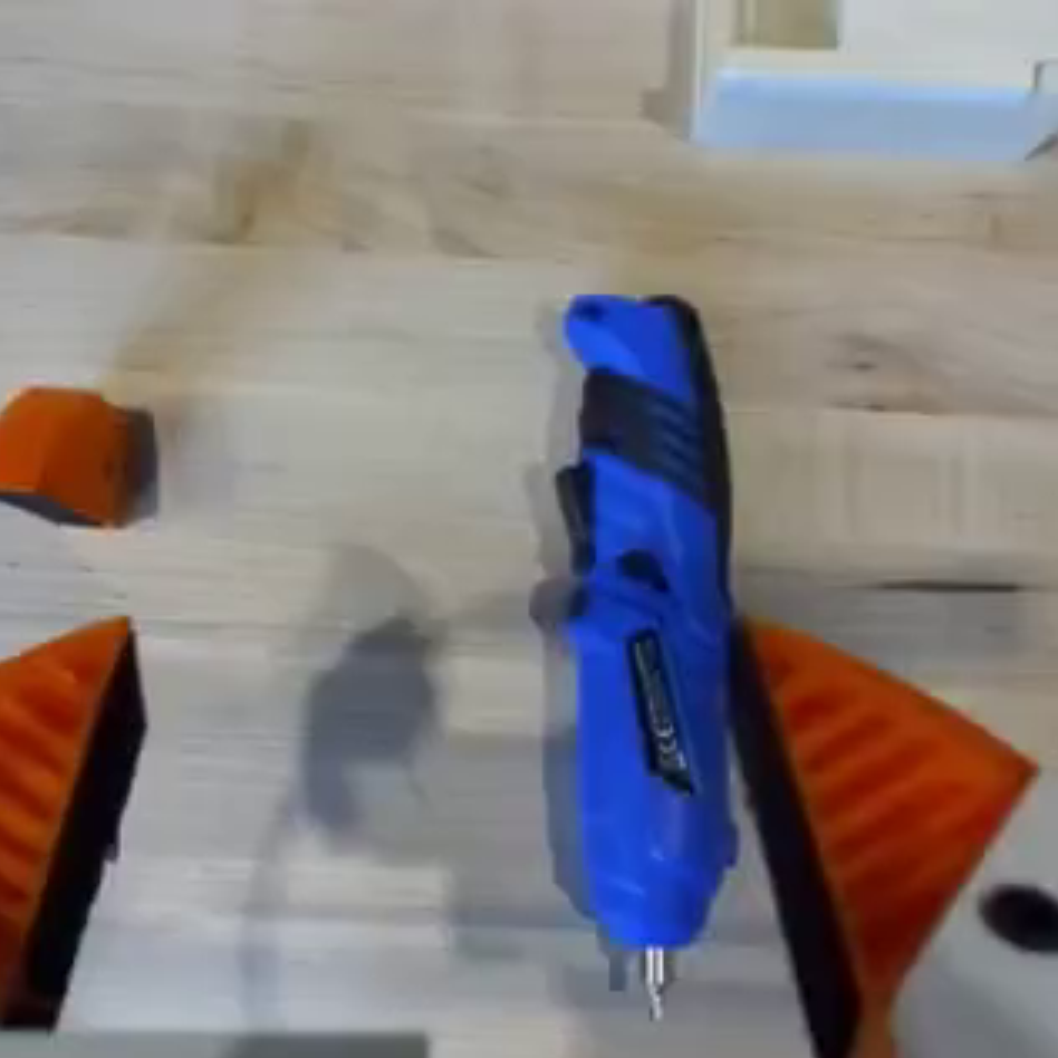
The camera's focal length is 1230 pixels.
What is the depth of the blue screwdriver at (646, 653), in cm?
39.9
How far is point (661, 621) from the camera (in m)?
0.371
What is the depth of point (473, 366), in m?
0.419
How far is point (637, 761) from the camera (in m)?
0.367
